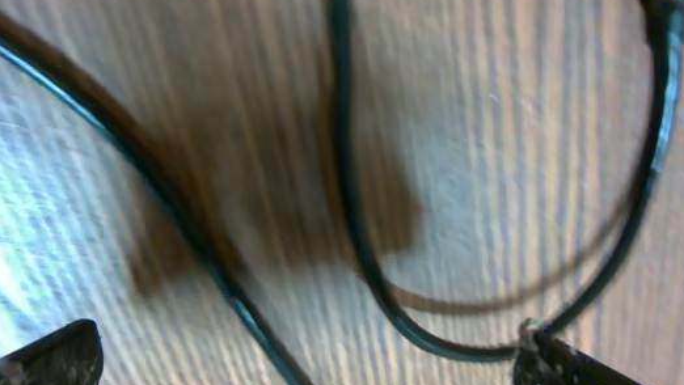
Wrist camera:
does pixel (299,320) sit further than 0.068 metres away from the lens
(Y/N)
Y.
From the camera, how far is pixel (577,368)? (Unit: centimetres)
7.7 centimetres.
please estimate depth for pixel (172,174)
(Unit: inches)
3.9 inches.
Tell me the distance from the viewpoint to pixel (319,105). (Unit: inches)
4.0 inches.
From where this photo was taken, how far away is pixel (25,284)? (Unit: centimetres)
9.8 centimetres.
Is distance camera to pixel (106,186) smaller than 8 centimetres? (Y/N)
N.
